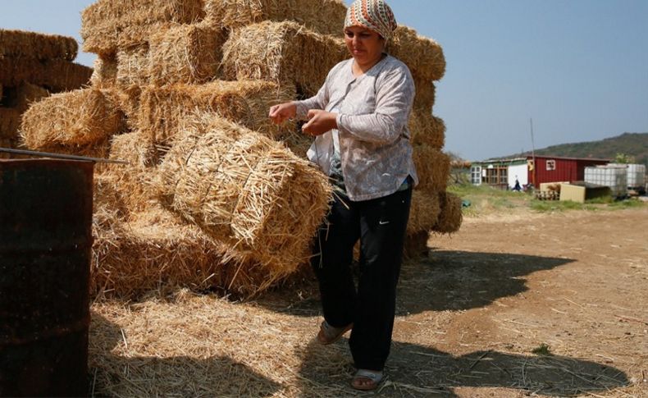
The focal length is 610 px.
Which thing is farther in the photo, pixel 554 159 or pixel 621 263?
pixel 554 159

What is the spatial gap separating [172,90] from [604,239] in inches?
342

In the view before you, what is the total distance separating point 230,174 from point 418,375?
1722 mm

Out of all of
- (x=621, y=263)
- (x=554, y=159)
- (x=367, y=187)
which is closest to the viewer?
(x=367, y=187)

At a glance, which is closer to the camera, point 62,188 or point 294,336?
point 62,188

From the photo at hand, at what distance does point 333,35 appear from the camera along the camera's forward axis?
691cm

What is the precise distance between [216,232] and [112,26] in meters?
5.05

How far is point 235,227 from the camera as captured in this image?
127 inches

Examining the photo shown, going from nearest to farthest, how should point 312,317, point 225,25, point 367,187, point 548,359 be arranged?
point 367,187
point 548,359
point 312,317
point 225,25

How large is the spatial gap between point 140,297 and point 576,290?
4462 millimetres

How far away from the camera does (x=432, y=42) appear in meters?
7.94

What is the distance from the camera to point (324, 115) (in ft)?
11.0

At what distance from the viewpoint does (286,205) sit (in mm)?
3209

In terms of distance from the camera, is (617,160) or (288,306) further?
(617,160)

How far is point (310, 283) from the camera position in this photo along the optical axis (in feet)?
20.1

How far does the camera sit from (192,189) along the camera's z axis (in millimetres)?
3523

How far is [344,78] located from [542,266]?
5445 millimetres

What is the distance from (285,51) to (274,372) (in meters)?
3.33

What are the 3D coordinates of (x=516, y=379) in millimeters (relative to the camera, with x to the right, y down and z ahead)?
(1194, 1120, 3777)

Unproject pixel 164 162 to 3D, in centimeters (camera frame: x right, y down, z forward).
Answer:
(-104, -24, 395)

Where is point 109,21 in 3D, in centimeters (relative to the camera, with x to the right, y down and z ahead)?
(-264, -218, 748)

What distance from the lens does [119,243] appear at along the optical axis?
16.7 ft

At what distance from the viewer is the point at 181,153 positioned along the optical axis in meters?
3.85
